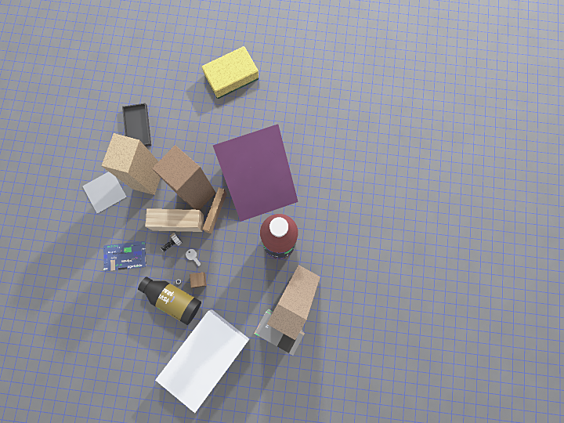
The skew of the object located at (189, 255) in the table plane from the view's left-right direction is 51°.
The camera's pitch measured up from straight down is 11°.
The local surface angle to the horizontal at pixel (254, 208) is 46°.
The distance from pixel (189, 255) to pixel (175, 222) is 8 cm.
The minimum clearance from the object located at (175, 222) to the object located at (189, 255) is 4 cm.
